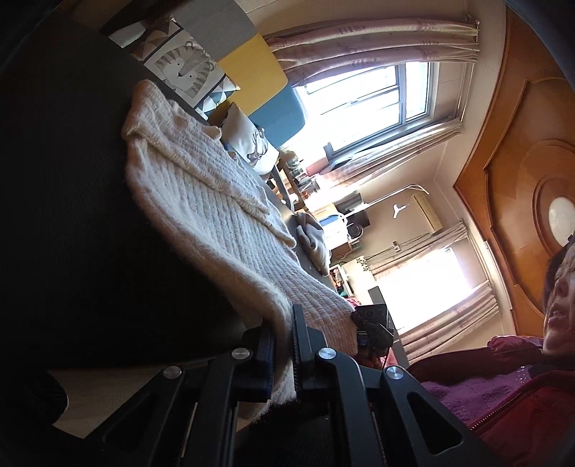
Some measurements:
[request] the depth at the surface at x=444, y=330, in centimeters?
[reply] Its depth is about 267.5 cm.
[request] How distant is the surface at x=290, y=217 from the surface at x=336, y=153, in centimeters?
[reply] Estimated: 152.0 cm.
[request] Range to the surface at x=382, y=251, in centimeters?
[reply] It's about 340.1 cm away.
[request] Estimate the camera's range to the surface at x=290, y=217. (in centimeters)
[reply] Approximately 96.0 cm.
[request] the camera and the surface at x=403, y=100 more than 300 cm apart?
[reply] no
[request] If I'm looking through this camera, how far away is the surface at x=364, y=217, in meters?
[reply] Close to 3.143 m.
